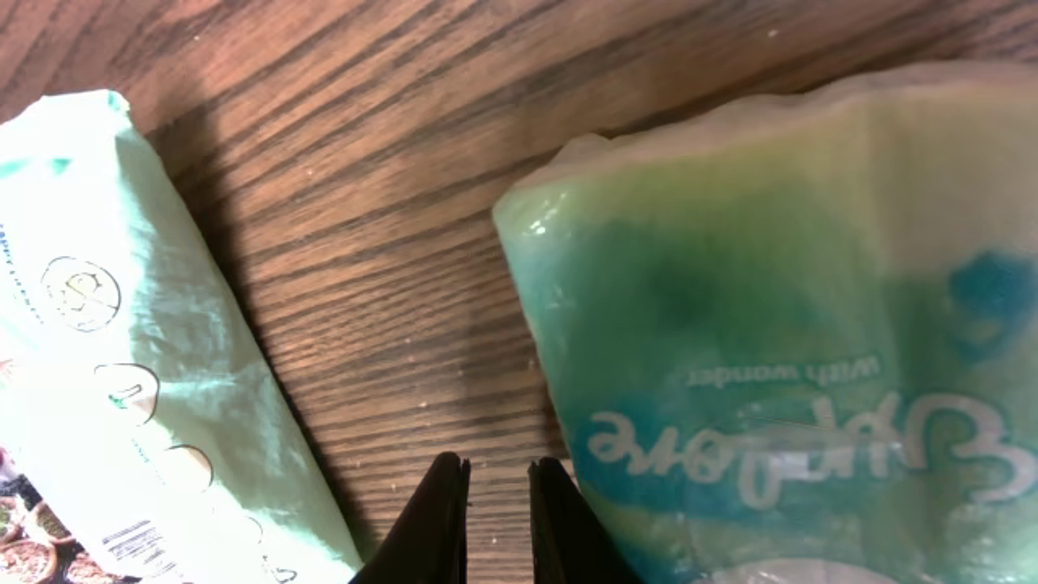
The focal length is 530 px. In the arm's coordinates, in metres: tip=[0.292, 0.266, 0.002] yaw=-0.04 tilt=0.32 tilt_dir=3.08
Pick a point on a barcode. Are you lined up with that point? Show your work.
Barcode: at (135, 544)
Where the gripper would land: (531, 443)
Gap right in the picture ≈ -0.095 m
Gap up in the picture ≈ -0.040 m
Picture right, in the arm's axes = (cos(yaw), sin(yaw)) = (cos(-0.04), sin(-0.04)) = (0.999, -0.040)
Picture up, in the arm's axes = (-sin(yaw), cos(yaw)) = (0.040, 0.999)
Move = gap right * picture right + gap up * picture up = -0.095 * (0.999, -0.040) + (-0.040) * (0.040, 0.999) = (-0.097, -0.036) m
Target = tip + move = (0.292, 0.266) + (-0.097, -0.036) = (0.195, 0.230) m
Length of the move = sqrt((-0.097)^2 + (-0.036)^2) = 0.103 m
Lined up (within 0.02 m)? 0.103 >= 0.02, so no
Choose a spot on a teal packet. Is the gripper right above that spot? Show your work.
Teal packet: at (772, 252)
Where the gripper would land: (531, 443)
Gap right in the picture ≈ 0.032 m
Gap up in the picture ≈ 0.053 m
Picture right, in the arm's axes = (cos(yaw), sin(yaw)) = (cos(-0.04), sin(-0.04)) = (0.999, -0.040)
Picture up, in the arm's axes = (-sin(yaw), cos(yaw)) = (0.040, 0.999)
Move = gap right * picture right + gap up * picture up = 0.032 * (0.999, -0.040) + 0.053 * (0.040, 0.999) = (0.034, 0.052) m
Target = tip + move = (0.292, 0.266) + (0.034, 0.052) = (0.326, 0.318) m
Length of the move = sqrt(0.034^2 + 0.052^2) = 0.062 m
Lined up (within 0.02 m)? 0.062 >= 0.02, so no
